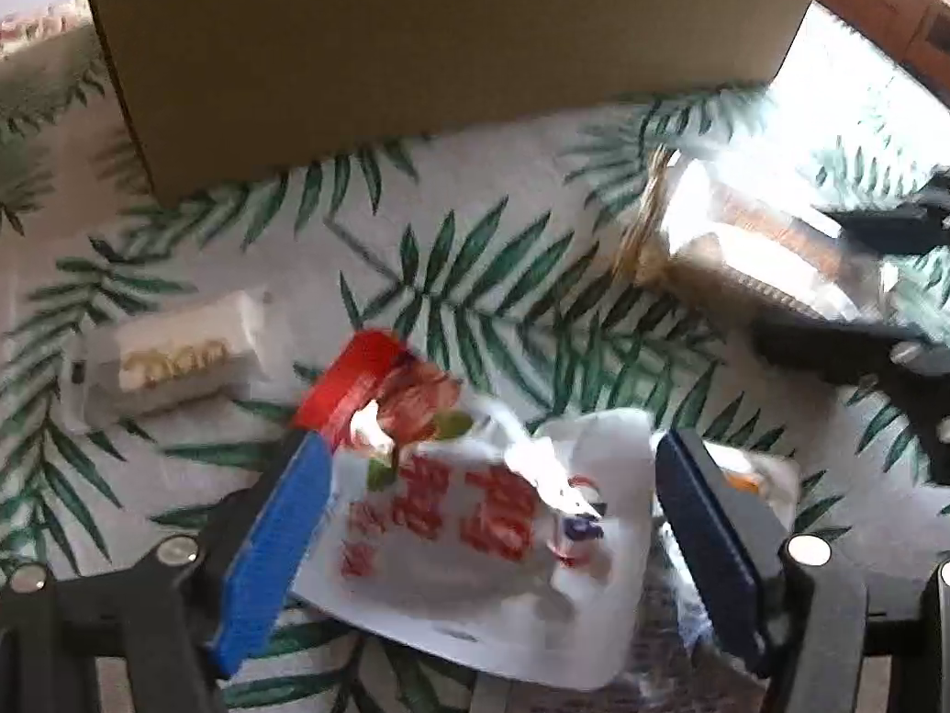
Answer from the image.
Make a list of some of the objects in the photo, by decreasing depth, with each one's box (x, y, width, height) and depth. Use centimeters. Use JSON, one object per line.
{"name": "silver plastic food packet", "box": [615, 149, 283, 178], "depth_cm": 16.6}
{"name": "white red snack packet", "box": [294, 331, 360, 358], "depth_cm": 10.4}

